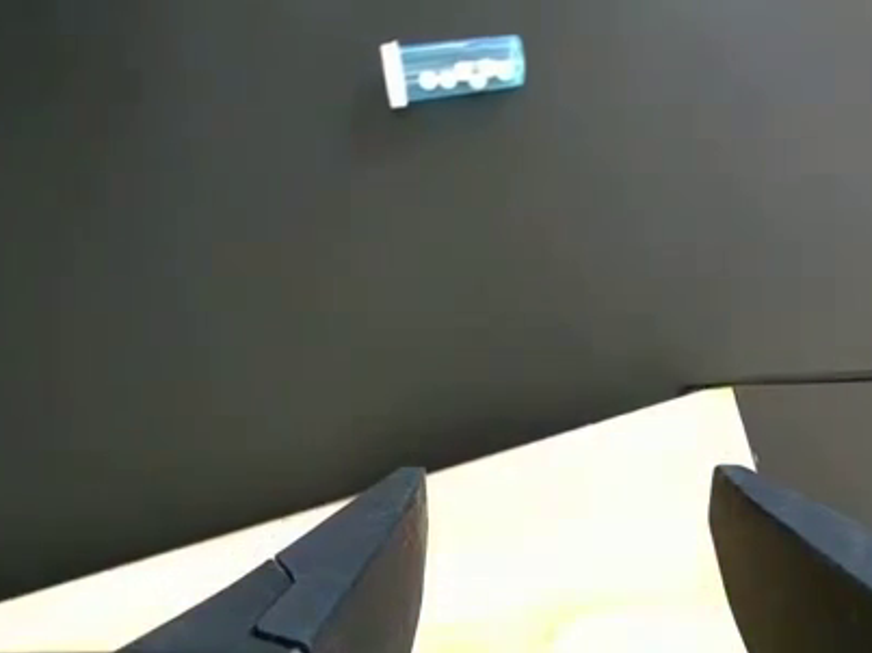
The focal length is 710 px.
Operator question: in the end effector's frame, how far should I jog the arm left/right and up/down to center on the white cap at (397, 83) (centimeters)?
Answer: 6.6 cm left, 7.3 cm up
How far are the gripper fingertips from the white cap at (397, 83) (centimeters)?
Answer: 26.0 cm
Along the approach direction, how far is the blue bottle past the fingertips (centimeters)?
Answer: 24.6 cm
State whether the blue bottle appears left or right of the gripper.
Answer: left
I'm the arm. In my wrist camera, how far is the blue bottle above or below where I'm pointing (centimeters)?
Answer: 7.9 cm up
